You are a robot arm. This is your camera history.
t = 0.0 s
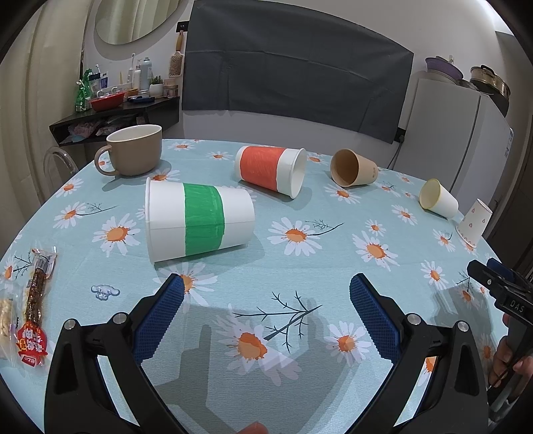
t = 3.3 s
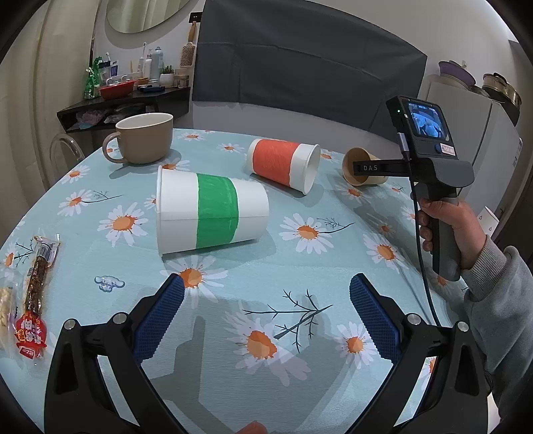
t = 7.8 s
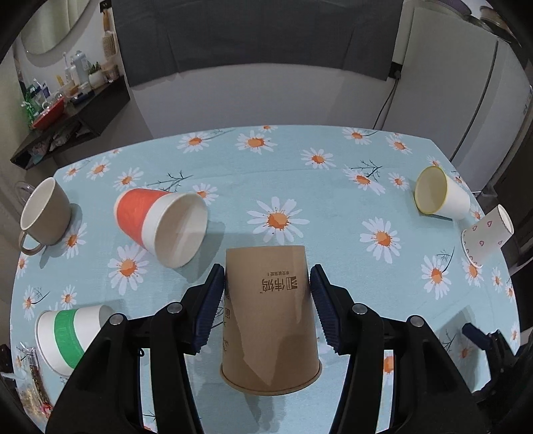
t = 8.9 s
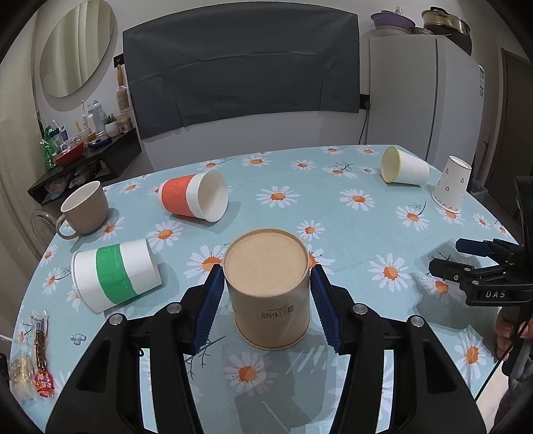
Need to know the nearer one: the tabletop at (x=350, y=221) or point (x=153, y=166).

the tabletop at (x=350, y=221)

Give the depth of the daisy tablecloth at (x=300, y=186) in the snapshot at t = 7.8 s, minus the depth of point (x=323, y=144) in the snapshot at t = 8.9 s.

-79.1 centimetres

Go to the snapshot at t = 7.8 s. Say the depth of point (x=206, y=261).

roughly 20.3 centimetres

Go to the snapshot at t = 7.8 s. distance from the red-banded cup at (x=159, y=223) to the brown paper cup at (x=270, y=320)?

roughly 11.1 centimetres

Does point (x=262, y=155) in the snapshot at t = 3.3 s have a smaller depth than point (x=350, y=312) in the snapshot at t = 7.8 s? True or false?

false

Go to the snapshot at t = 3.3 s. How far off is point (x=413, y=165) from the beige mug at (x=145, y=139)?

roughly 34.6 centimetres

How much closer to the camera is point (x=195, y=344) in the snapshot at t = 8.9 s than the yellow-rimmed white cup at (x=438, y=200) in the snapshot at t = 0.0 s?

25.6 centimetres

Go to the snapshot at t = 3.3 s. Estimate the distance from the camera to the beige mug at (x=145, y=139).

roughly 24.6 centimetres

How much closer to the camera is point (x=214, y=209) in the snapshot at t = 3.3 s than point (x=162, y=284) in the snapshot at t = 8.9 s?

5.8 centimetres

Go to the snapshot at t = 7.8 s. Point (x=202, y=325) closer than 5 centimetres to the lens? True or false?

false

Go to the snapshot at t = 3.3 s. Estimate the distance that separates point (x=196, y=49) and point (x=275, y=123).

roughly 55.6 centimetres

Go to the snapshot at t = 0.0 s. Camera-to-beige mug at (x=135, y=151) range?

roughly 24.9 centimetres

